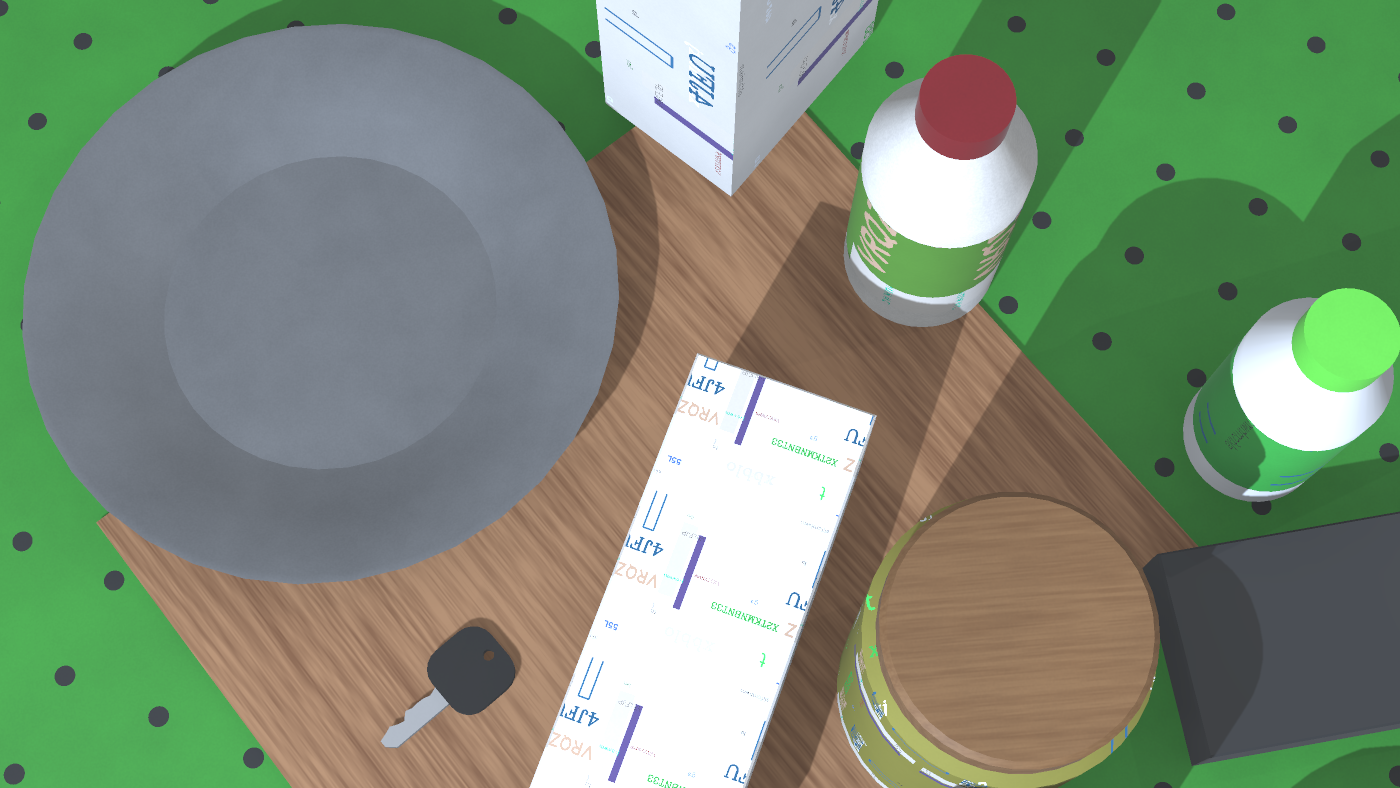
Input: How far back from the lens is the surface at x=1260, y=672 (centimetres)?
Output: 65.9
Input: How far into the scene is the bottle at x=939, y=192, counting from the camera (centimetres)?
Output: 62.2
Input: Which one is more in the foreground, the surface at x=1226, y=570 or the jar at x=999, y=648?
Output: jar at x=999, y=648
